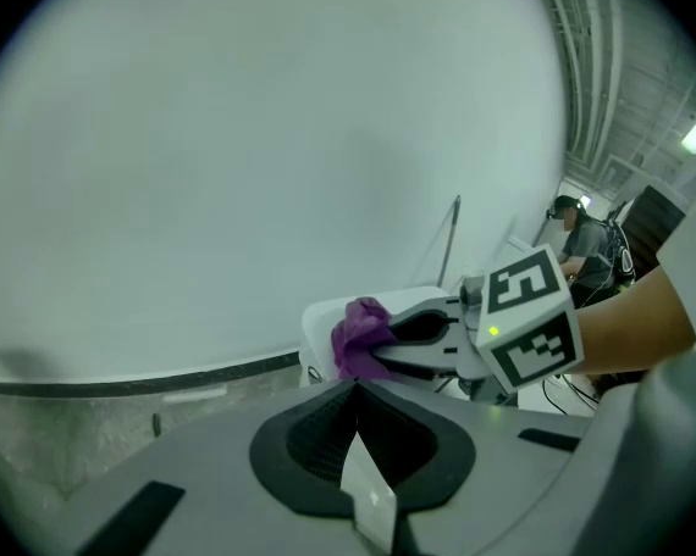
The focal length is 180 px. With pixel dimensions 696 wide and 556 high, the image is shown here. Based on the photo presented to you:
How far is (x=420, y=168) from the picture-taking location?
22.34 inches

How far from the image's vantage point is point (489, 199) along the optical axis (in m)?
0.840

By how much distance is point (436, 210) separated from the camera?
709 millimetres

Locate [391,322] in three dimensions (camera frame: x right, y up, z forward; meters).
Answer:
(0.052, -0.053, 0.212)

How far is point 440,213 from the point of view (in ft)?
2.389

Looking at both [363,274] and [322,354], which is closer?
[322,354]

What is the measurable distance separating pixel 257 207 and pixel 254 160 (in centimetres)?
11.8

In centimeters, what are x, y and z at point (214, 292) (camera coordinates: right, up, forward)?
(-39.8, -3.8, 47.9)

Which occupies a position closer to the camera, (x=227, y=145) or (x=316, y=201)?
(x=227, y=145)

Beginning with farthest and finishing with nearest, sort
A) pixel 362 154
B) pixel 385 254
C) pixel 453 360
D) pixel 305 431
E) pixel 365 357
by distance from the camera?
pixel 385 254 > pixel 362 154 > pixel 365 357 > pixel 453 360 > pixel 305 431

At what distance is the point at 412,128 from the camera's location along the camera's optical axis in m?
0.482

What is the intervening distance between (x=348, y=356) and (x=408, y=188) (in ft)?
2.013

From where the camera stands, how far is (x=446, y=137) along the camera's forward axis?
52.9 centimetres

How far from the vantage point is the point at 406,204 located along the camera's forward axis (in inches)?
24.94

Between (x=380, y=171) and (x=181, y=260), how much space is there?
620 millimetres

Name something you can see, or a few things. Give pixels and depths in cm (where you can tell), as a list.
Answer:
- person (581, 237)
- cloth (359, 335): 18.5 cm

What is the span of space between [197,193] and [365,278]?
0.610m

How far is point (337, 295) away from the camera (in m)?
0.711
